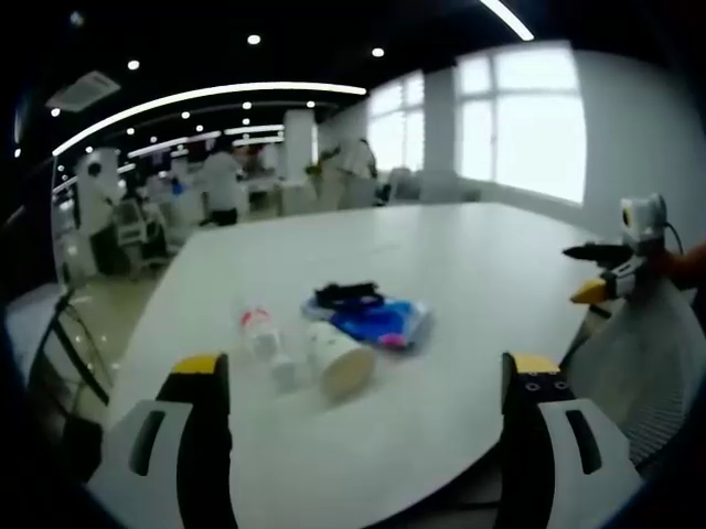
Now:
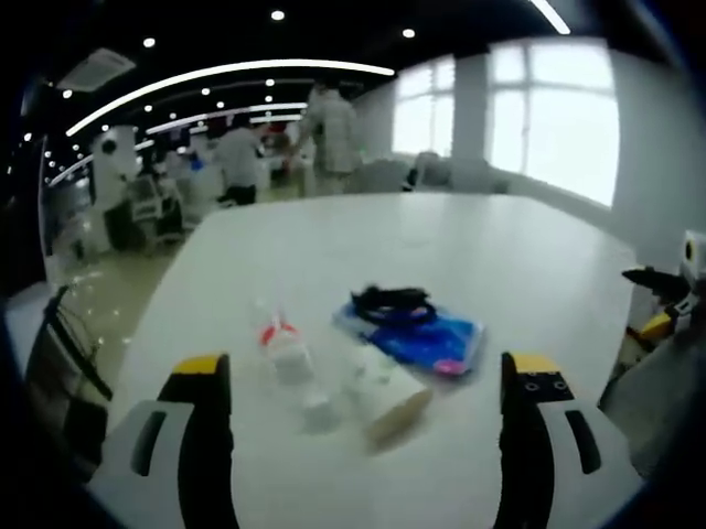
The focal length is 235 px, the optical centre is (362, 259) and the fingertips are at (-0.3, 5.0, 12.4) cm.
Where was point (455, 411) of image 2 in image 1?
[402, 376]
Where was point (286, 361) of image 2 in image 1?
[259, 338]
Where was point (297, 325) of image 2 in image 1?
[269, 310]
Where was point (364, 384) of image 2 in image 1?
[316, 347]
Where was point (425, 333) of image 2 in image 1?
[373, 314]
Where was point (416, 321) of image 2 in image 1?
[365, 305]
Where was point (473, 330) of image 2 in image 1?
[412, 309]
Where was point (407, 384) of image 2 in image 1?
[347, 344]
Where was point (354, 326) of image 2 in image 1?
[318, 314]
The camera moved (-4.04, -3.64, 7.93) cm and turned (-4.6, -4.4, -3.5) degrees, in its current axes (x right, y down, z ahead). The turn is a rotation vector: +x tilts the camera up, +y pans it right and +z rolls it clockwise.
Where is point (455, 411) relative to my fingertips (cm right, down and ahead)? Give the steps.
Match in image 1: (402, 376)
Lens distortion: too large to triangulate
Depth by eye: about 20.9 cm
Right of the camera: about 10.5 cm
Down from the camera: about 17.1 cm
Offset = (right, down, depth) - fingertips = (10.5, 17.1, 20.9) - (-0.3, 5.0, 12.4) = (10.8, 12.1, 8.5) cm
Between the fingers? no
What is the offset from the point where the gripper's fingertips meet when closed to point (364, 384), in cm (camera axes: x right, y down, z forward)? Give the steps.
Match in image 1: (316, 347)
Lens distortion: too large to triangulate
Depth by eye: about 19.3 cm
Right of the camera: about 0.2 cm
Down from the camera: about 11.3 cm
Offset = (right, down, depth) - fingertips = (0.2, 11.3, 19.3) - (-0.3, 5.0, 12.4) = (0.5, 6.3, 6.9) cm
Between the fingers? no
